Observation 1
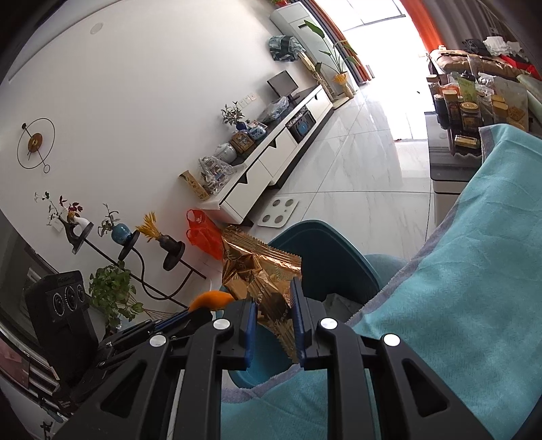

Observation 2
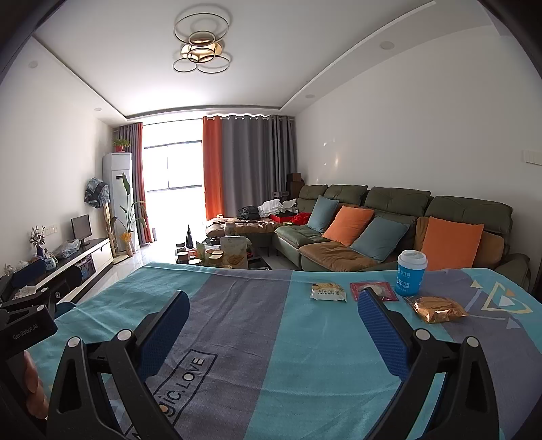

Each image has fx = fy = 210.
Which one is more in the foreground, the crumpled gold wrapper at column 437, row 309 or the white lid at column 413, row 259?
the crumpled gold wrapper

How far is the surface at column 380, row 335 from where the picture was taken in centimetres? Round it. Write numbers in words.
eight centimetres

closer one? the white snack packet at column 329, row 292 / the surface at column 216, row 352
the surface at column 216, row 352

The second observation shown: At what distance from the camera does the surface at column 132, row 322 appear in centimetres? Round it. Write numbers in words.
twenty-four centimetres

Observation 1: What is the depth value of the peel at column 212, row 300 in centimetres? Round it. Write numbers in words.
fourteen centimetres

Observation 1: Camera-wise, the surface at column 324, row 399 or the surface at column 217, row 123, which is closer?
the surface at column 324, row 399

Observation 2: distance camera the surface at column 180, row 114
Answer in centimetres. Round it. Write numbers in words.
two hundred seventy-eight centimetres

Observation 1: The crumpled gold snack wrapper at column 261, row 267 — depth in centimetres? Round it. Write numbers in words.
twelve centimetres

